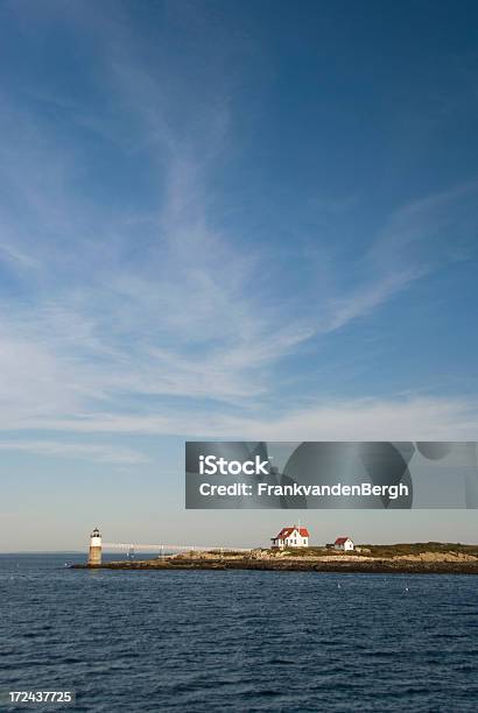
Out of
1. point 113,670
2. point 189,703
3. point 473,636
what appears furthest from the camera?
point 473,636

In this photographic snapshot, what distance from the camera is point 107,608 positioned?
245 ft

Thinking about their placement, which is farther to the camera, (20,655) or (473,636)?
(473,636)

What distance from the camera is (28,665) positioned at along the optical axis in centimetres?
4156

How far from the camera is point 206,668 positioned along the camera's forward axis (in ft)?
135

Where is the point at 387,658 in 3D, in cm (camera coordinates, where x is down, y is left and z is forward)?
(2128, -1045, 4481)

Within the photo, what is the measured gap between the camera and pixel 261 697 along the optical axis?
34156 mm

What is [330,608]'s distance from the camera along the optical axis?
75.3 meters

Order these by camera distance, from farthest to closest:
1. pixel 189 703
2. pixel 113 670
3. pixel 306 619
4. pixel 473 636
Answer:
1. pixel 306 619
2. pixel 473 636
3. pixel 113 670
4. pixel 189 703

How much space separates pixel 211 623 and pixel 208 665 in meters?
20.5

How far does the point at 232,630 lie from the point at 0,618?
26905 millimetres

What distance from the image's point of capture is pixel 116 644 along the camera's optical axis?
4922 centimetres

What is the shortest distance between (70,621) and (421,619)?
118ft

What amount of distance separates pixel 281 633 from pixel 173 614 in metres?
17.1

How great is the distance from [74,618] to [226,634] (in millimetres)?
20289

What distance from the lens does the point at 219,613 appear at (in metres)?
69.6

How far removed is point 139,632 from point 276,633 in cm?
1211

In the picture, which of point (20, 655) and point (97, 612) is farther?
point (97, 612)

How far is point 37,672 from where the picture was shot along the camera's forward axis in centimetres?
3947

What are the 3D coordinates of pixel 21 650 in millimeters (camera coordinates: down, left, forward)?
(21728, 16048, 47031)

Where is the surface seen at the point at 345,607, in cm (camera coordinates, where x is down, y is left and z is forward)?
(3034, -1288, 7694)

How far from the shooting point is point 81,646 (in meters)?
49.0

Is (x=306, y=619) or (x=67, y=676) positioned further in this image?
(x=306, y=619)
